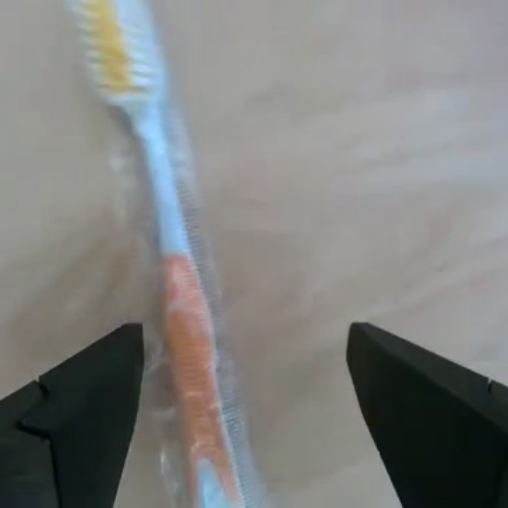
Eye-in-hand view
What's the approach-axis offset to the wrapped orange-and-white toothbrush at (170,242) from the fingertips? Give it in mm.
That'd be 10 mm.
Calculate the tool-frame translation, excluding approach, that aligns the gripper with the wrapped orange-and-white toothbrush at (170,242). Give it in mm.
18 mm left and 21 mm up, roughly.
